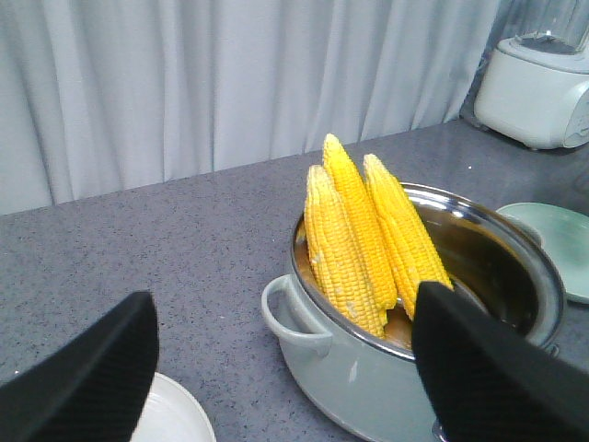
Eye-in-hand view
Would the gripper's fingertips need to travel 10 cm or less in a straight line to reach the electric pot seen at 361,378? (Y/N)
N
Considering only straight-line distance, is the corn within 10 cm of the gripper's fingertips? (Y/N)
N
